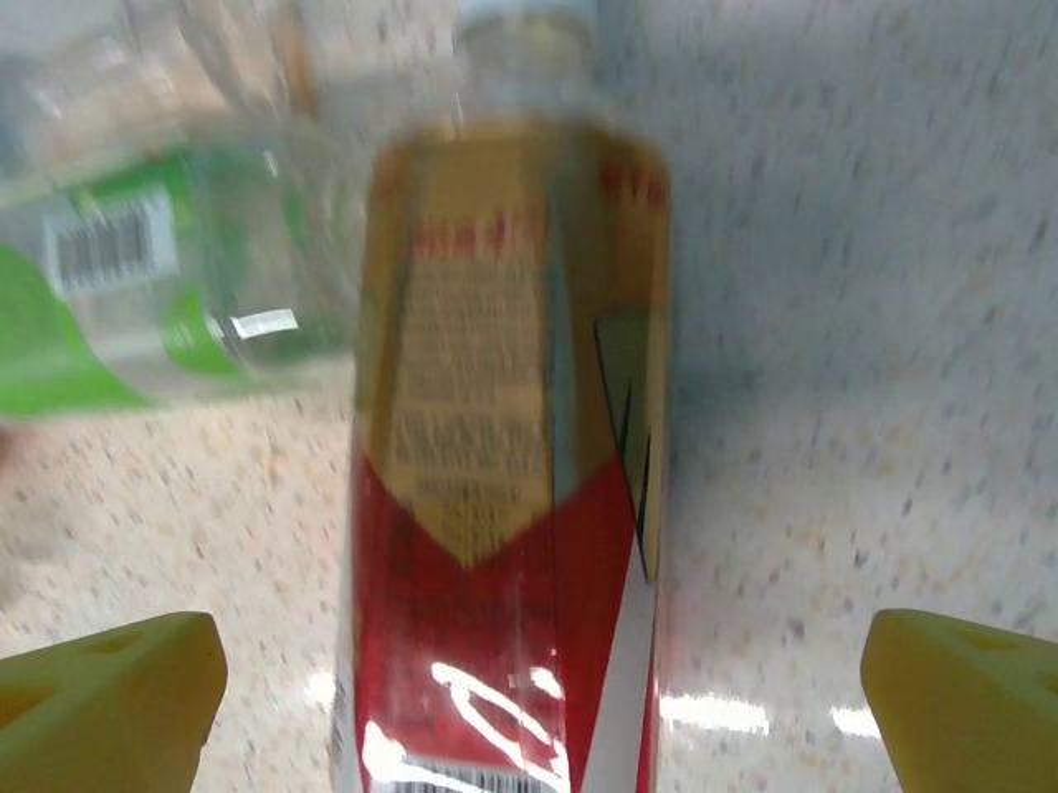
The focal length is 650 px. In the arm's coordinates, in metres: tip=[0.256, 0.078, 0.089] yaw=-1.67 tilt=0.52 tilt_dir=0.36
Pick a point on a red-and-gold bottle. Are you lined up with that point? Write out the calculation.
Red-and-gold bottle: at (505, 465)
Where the gripper would land: (562, 611)
Gap right in the picture ≈ -0.009 m
Gap up in the picture ≈ 0.024 m
Picture right, in the arm's axes = (cos(yaw), sin(yaw)) = (cos(-1.67), sin(-1.67)) = (-0.099, -0.995)
Picture up, in the arm's axes = (-sin(yaw), cos(yaw)) = (0.995, -0.099)
Move = gap right × picture right + gap up × picture up = -0.009 × (-0.099, -0.995) + 0.024 × (0.995, -0.099) = (0.025, 0.007) m
New position = tip + move = (0.256, 0.078) + (0.025, 0.007) = (0.281, 0.085) m
Distance to move = √(0.025² + 0.007²) = 0.026 m
Lined up (within 0.02 m)? 0.026 ≥ 0.02, so no
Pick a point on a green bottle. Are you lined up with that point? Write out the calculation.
Green bottle: at (100, 281)
Where the gripper would land: (562, 611)
Gap right in the picture ≈ -0.103 m
Gap up in the picture ≈ 0.062 m
Picture right, in the arm's axes = (cos(yaw), sin(yaw)) = (cos(-1.67), sin(-1.67)) = (-0.099, -0.995)
Picture up, in the arm's axes = (-sin(yaw), cos(yaw)) = (0.995, -0.099)
Move = gap right × picture right + gap up × picture up = -0.103 × (-0.099, -0.995) + 0.062 × (0.995, -0.099) = (0.072, 0.096) m
New position = tip + move = (0.256, 0.078) + (0.072, 0.096) = (0.328, 0.174) m
Distance to move = √(0.072² + 0.096²) = 0.120 m
Lined up (within 0.02 m)? 0.120 ≥ 0.02, so no
